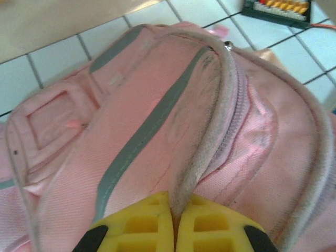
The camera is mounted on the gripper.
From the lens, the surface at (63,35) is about 15 inches away.
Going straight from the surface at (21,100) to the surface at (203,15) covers 15 inches.
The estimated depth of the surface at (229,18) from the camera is 17 inches.
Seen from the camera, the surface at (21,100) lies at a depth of 14 inches.
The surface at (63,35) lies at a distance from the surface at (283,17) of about 17 inches.
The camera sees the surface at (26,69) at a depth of 15 inches.
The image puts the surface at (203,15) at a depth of 17 inches.
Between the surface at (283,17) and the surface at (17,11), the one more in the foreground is the surface at (17,11).
